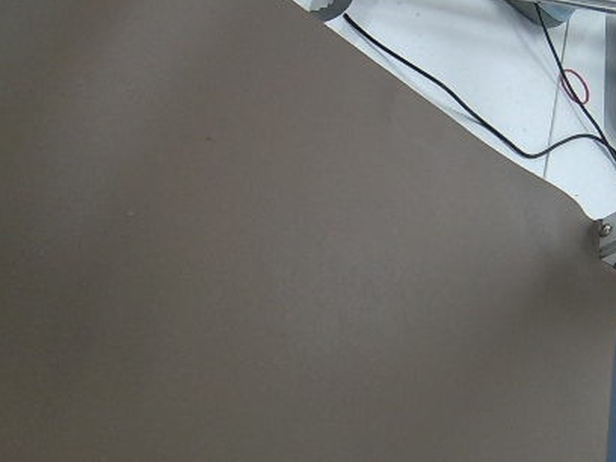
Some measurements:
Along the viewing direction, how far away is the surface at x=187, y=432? approx. 0.271 m
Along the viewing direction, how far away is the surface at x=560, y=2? approx. 0.685 m
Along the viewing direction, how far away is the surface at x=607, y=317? approx. 0.429 m
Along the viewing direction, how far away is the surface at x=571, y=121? approx. 0.703 m
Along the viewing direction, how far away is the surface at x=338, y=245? approx. 0.347 m
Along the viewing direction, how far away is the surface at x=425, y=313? approx. 0.357 m
